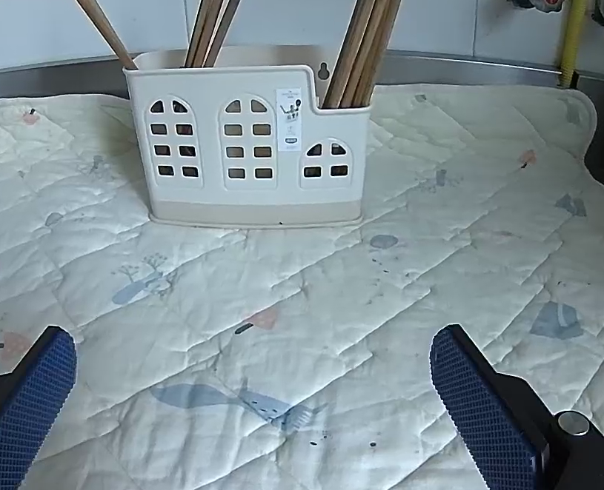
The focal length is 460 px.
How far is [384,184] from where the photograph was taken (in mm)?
452

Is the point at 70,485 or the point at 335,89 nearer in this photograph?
the point at 70,485

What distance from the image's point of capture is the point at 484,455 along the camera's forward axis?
79 millimetres

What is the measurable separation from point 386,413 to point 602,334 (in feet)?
0.589

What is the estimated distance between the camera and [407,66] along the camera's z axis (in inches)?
18.26

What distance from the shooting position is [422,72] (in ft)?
1.523

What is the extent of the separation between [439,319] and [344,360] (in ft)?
0.249

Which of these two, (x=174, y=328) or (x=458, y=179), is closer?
(x=174, y=328)

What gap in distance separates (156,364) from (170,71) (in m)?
0.209

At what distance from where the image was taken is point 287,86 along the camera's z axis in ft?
1.046

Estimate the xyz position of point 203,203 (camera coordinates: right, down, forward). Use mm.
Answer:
(-84, -35, 383)

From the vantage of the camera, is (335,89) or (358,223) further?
(358,223)

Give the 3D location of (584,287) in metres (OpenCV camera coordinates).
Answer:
(0.231, 0.039, 0.320)

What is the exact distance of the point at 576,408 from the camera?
236mm

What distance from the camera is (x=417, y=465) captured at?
0.219 metres

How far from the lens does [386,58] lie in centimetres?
46.3

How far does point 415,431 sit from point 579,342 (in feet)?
0.469
